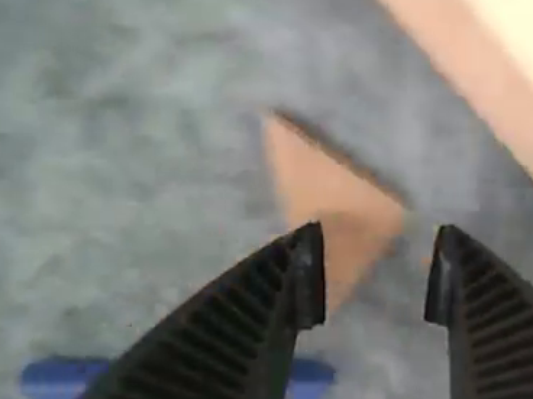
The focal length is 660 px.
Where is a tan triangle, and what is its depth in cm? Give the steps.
Pixel: (328, 200)
Edges: (286, 220), (373, 178)
Size in pixels = sqrt((373 - 286)**2 + (220 - 178)**2) = 97 px
Actual size ~ 1.9 cm
Depth = focal length * actual size / size in pixels = 660 * 1.9 / 97 = 12.9 cm
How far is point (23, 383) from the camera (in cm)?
13.2
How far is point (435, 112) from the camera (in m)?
0.129
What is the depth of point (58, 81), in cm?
12.0
